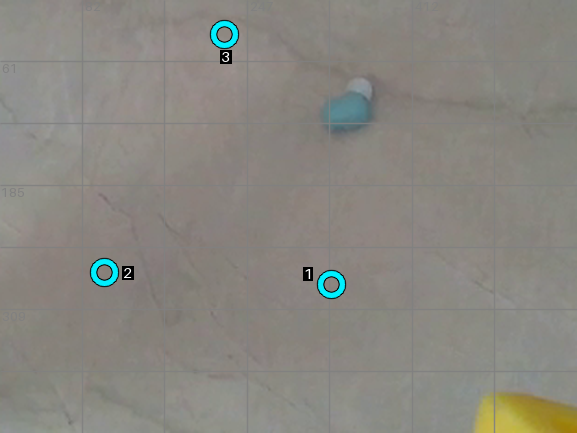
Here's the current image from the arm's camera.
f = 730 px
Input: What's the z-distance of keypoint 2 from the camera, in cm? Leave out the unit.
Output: 36.4
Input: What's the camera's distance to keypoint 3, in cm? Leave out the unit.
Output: 38.0
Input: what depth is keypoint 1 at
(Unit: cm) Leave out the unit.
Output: 31.8
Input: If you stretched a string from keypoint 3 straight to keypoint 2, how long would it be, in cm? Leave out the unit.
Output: 14.0
